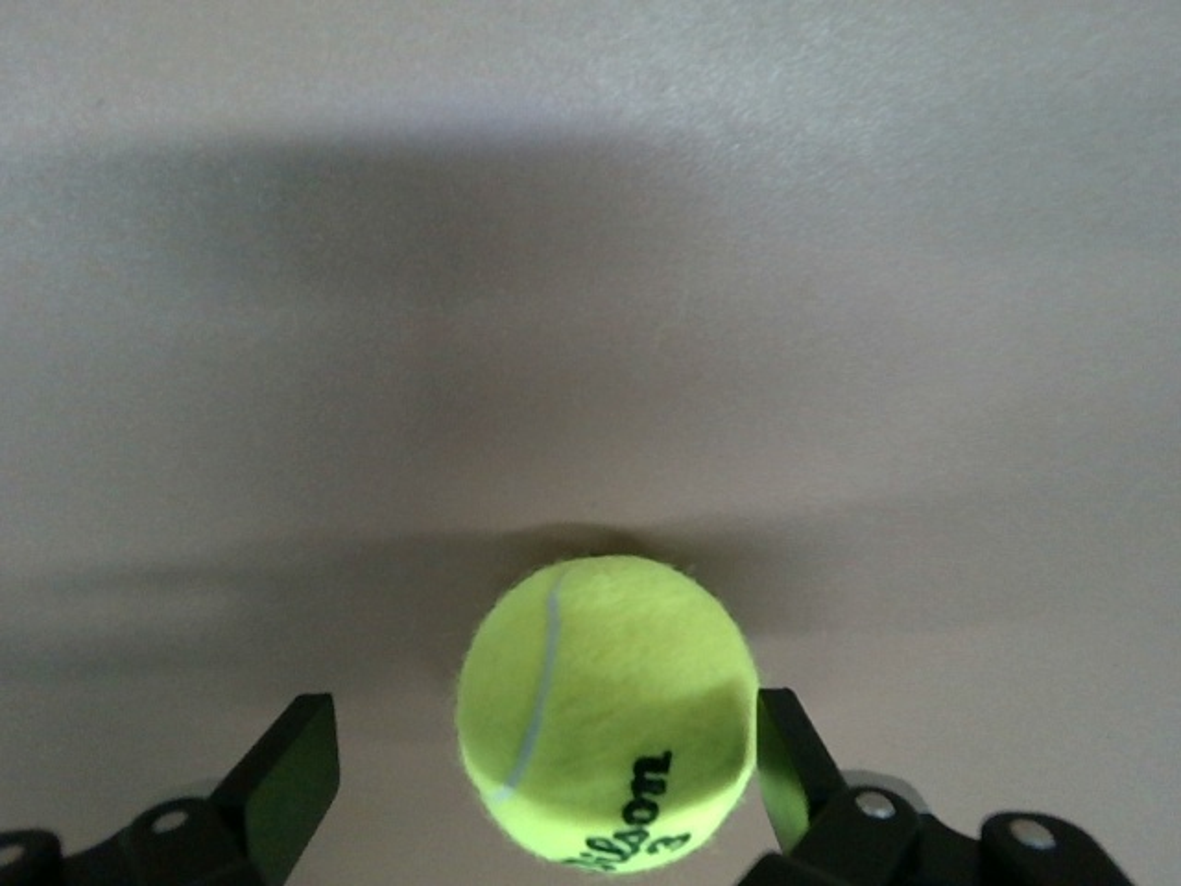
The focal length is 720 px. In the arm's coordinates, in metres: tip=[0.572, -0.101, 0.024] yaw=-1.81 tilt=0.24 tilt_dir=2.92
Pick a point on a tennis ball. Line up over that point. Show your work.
Tennis ball: pixel (604, 711)
Where the gripper would land: (548, 705)
Gap right in the image ≈ 0.012 m
Gap up in the image ≈ 0.022 m
Image right, in the arm's axes = (cos(yaw), sin(yaw)) = (cos(-1.81), sin(-1.81)) = (-0.237, -0.972)
Image up, in the arm's axes = (-sin(yaw), cos(yaw)) = (0.972, -0.237)
Move = gap right × image right + gap up × image up = 0.012 × (-0.237, -0.972) + 0.022 × (0.972, -0.237) = (0.019, -0.017) m
Goal = tip + move = (0.572, -0.101) + (0.019, -0.017) = (0.591, -0.118) m
Distance to move = √(0.019² + (-0.017)²) = 0.025 m
Already lined up (within 0.02 m)? 0.025 ≥ 0.02, so no
